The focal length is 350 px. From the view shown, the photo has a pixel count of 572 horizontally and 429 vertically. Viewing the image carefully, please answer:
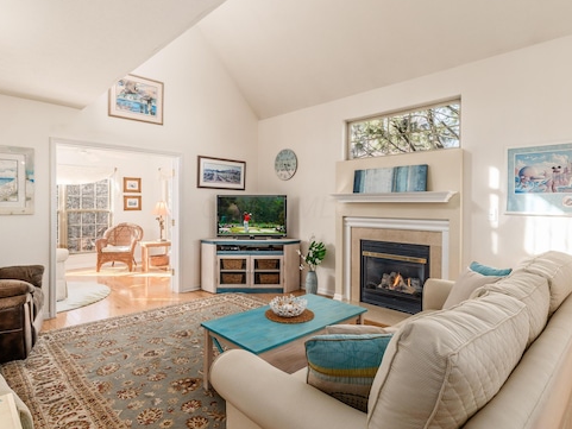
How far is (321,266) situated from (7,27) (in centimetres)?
407

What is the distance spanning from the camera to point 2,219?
3458mm

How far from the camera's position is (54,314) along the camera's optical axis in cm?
374

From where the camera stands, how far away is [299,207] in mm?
5232

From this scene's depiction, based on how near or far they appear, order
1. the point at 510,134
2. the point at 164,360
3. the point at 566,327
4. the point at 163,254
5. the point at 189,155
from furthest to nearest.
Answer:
the point at 163,254
the point at 189,155
the point at 510,134
the point at 164,360
the point at 566,327

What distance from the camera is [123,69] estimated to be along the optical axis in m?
2.74

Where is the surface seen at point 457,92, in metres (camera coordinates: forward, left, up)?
(3.61, -1.75, 1.26)

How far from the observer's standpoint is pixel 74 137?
12.7 feet

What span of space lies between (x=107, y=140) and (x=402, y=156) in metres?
3.48

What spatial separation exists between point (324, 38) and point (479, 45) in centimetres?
162

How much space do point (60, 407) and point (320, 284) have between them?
3404 millimetres

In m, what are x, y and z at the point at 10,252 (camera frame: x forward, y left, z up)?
(3.51, 2.82, -0.39)

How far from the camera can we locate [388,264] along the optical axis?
4.17 meters

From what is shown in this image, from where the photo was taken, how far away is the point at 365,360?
107 cm

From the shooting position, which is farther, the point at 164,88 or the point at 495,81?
the point at 164,88

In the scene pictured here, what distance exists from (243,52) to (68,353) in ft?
13.6

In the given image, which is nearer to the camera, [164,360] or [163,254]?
[164,360]

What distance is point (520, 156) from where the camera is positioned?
3.21 meters

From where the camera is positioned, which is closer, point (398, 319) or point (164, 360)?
point (164, 360)

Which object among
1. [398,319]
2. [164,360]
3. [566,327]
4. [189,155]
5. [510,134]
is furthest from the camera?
[189,155]

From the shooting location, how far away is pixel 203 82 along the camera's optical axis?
505 centimetres

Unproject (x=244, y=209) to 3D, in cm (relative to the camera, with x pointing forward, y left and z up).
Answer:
(518, 62, 7)

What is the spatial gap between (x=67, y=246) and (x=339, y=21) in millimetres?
6204
